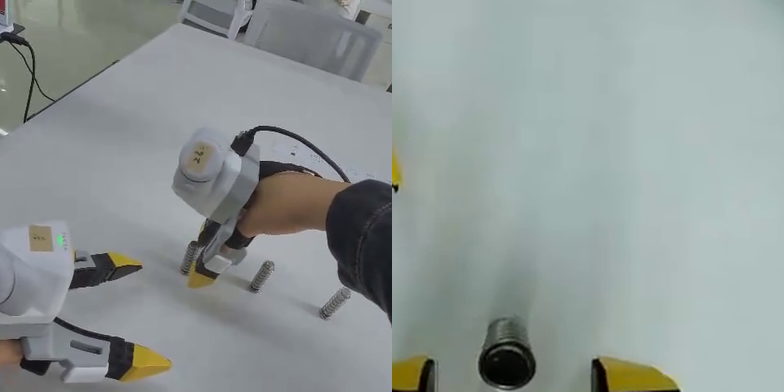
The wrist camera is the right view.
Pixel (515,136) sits 0.155 metres from the camera.
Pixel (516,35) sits 0.175 metres from the camera.
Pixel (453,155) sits 0.146 metres from the camera.
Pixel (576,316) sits 0.138 metres from the camera.
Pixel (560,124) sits 0.162 metres from the camera.
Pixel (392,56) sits 0.155 metres from the camera.
